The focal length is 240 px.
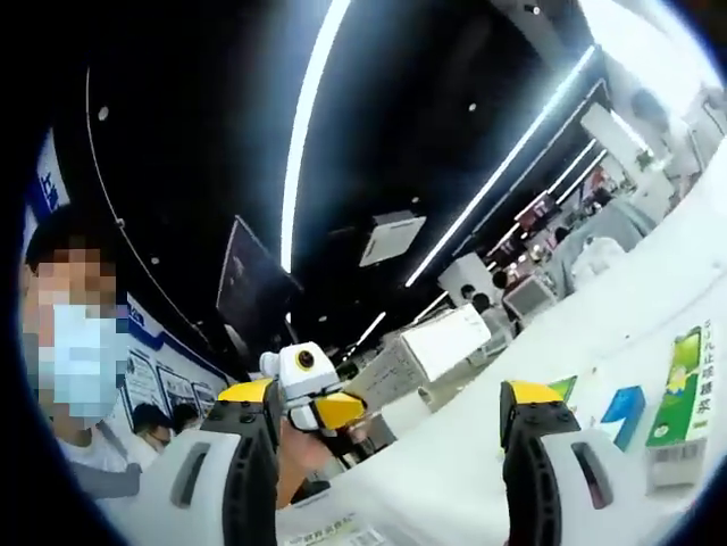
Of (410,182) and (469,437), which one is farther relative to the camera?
(410,182)

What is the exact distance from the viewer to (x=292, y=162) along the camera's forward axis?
1635 millimetres

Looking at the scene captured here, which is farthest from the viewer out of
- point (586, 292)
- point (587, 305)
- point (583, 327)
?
point (586, 292)

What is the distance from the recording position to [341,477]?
410 millimetres

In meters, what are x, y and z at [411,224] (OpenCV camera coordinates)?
(0.380, -0.784, 3.483)

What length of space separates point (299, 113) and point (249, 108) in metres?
0.43

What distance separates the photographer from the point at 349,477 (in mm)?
395

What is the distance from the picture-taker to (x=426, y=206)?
346.1 centimetres

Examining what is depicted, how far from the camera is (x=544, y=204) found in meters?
2.73

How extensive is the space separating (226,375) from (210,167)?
3.90 meters

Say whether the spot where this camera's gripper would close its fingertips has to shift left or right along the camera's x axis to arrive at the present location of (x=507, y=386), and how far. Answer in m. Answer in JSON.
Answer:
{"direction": "right", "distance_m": 0.047}

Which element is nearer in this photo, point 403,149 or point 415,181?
point 403,149

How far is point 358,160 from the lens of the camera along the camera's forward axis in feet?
7.37

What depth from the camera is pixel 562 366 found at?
13.02 inches

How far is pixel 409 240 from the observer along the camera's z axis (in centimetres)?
382.7

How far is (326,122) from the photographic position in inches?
66.68

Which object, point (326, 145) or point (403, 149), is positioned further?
point (403, 149)

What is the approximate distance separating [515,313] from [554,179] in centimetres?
382.7

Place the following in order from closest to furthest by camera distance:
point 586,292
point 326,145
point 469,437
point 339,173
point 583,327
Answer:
point 469,437 < point 583,327 < point 586,292 < point 326,145 < point 339,173

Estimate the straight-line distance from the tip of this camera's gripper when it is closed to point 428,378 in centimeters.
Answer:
2.9

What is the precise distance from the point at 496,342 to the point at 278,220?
2763 mm

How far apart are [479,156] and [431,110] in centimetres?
129.8

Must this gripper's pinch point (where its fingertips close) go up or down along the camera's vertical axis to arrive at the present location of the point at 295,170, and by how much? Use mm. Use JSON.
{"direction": "up", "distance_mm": 925}

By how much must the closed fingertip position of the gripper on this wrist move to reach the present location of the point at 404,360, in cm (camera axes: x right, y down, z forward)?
(-0.2, -1.6, -1.7)

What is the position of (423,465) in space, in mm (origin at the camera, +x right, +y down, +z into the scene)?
(63, 318, 316)

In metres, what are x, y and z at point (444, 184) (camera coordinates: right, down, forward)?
(0.845, -1.339, 3.225)

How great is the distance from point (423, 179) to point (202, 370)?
168.77 inches
